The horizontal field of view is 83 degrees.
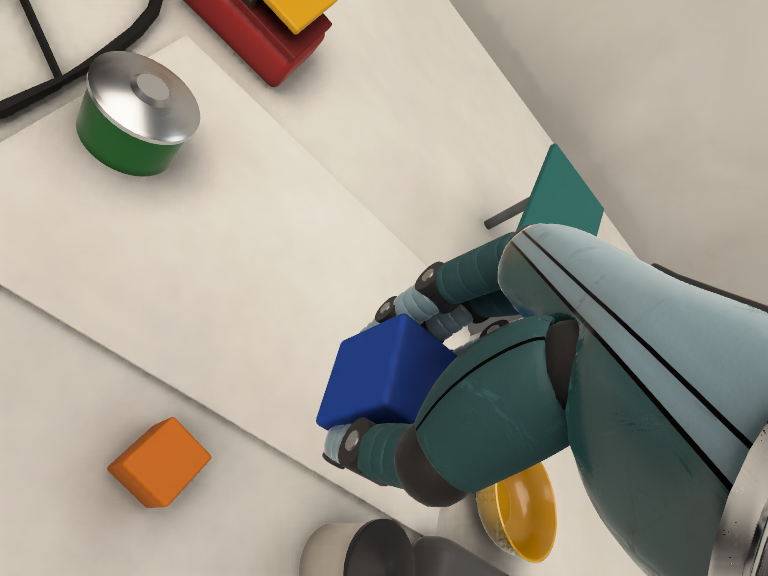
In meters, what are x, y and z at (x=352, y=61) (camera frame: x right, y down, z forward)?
(-0.044, -0.313, 0.597)

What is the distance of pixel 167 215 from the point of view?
0.327m

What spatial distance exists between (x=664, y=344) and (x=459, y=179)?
660 mm

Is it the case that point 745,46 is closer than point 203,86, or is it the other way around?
point 203,86

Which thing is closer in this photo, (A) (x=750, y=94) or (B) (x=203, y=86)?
(B) (x=203, y=86)

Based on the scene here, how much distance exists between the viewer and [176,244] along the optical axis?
1.062ft

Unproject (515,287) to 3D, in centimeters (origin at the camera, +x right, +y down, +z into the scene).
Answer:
(3.1, 0.0, 10.0)

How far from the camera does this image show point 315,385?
1.190 feet

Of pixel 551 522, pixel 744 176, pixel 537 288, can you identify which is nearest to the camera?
pixel 537 288

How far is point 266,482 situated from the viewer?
311mm

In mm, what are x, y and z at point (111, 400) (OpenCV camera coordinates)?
(-167, 69, 265)

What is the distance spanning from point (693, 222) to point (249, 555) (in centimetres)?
150.9

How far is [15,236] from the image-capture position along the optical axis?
0.257 meters

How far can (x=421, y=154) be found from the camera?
2.087 ft

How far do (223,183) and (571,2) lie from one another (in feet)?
3.412

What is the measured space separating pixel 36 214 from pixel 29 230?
1.2cm

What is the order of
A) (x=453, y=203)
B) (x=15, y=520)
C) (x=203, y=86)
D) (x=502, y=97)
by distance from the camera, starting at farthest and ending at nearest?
(x=502, y=97), (x=453, y=203), (x=203, y=86), (x=15, y=520)

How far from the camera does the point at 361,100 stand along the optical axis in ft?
1.895

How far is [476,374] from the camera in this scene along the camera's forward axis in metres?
0.082

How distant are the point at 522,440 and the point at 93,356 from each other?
0.914 feet

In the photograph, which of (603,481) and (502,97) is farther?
(502,97)

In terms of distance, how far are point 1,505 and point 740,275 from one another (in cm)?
180.5

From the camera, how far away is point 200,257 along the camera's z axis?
0.333 meters
